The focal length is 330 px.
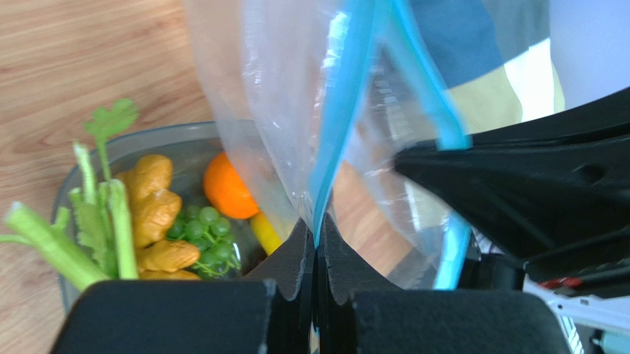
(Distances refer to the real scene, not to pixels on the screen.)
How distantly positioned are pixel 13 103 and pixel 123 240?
16.6 centimetres

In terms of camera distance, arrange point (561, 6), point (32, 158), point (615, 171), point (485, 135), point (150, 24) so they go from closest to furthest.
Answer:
point (615, 171) → point (485, 135) → point (32, 158) → point (150, 24) → point (561, 6)

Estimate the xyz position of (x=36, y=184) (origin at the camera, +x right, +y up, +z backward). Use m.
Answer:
(-0.253, -0.007, -0.301)

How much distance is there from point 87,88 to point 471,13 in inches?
17.46

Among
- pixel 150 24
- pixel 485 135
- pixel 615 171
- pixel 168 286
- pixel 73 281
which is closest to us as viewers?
pixel 168 286

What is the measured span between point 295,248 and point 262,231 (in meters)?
0.274

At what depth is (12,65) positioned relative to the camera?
29.7 centimetres

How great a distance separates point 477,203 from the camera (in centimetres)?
15.3

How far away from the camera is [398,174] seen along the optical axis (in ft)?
0.556

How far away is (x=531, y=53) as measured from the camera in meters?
0.460

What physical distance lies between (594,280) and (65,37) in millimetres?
437

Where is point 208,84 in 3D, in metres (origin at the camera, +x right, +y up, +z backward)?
(-0.122, 0.105, -0.379)

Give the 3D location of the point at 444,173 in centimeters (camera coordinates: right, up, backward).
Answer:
(5.9, 0.2, -15.1)

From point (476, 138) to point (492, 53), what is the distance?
1.138 ft

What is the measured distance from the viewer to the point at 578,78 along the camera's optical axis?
1.691ft

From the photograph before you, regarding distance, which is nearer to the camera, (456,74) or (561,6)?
(456,74)

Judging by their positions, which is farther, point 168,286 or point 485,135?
point 485,135

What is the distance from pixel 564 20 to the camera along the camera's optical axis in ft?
1.594

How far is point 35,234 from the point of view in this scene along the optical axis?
0.216m

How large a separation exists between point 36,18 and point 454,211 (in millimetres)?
393

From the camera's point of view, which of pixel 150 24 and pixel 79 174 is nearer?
pixel 79 174

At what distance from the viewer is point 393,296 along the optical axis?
0.033 meters

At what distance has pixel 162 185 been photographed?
29.2 cm
